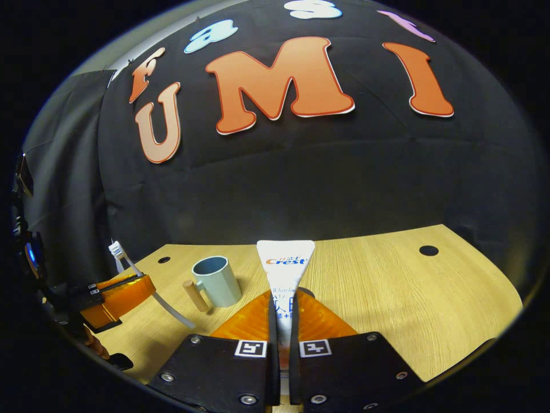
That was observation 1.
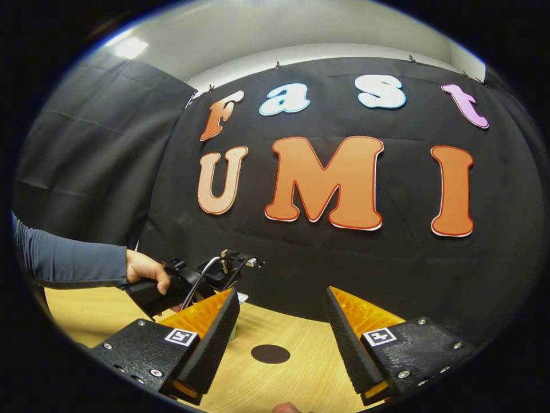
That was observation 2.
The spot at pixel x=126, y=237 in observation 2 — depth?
around 69 cm
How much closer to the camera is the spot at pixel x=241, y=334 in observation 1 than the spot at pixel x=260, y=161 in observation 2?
57 cm
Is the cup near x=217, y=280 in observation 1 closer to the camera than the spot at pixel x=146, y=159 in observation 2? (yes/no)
yes
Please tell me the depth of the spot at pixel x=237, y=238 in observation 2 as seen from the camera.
around 65 cm
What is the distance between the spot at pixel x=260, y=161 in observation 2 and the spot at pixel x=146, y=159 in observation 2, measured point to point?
around 68 cm
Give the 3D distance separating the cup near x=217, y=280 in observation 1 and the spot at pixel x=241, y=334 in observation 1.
around 23 cm
